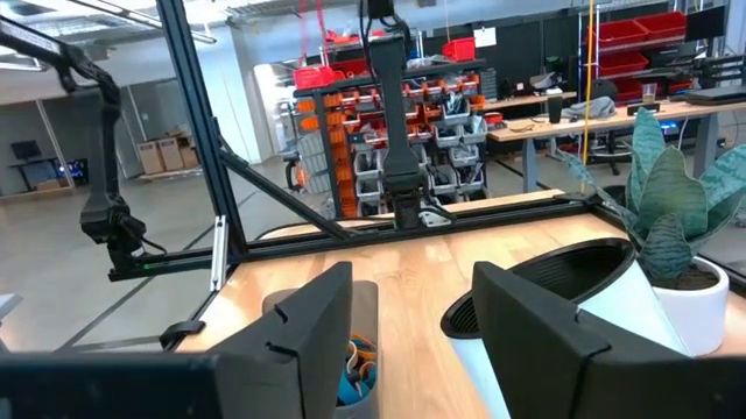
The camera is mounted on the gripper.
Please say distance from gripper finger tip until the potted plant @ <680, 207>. 14.3 in
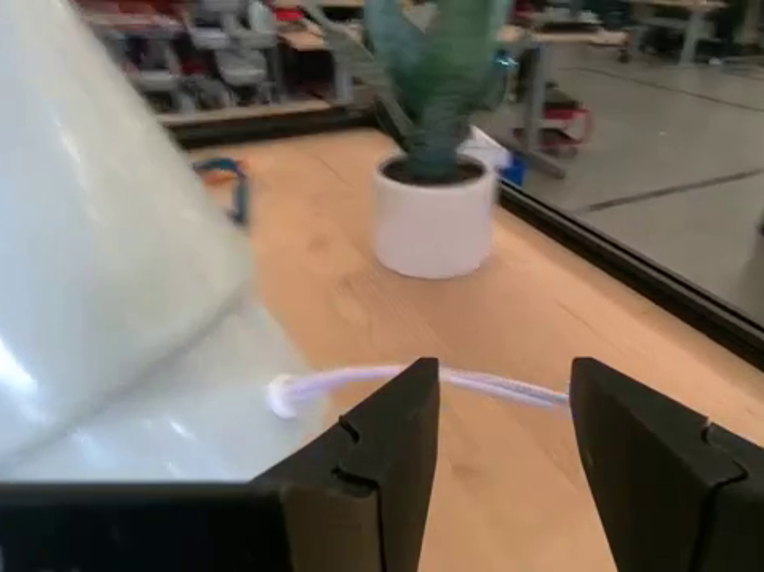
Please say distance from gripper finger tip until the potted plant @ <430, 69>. 10.7 in
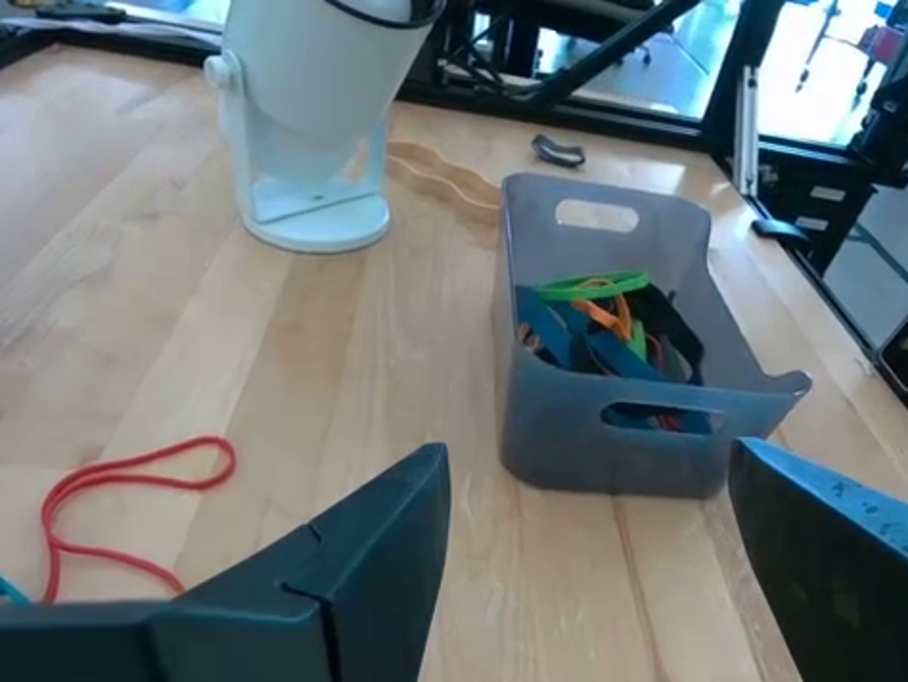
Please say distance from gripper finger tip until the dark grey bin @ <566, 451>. 7.3 in
